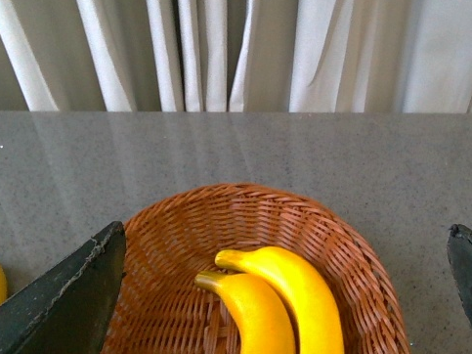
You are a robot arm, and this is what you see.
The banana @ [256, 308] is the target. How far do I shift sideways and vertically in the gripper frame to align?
It's 0.7 centimeters left and 17.5 centimeters down in the gripper's frame.
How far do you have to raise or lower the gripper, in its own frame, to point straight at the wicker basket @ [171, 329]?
Move the gripper 21.2 centimeters down.
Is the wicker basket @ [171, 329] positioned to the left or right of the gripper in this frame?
Left!
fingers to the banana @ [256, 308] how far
Estimated at 20.8 centimeters.
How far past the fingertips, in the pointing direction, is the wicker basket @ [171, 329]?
That'd be 12.0 centimeters.
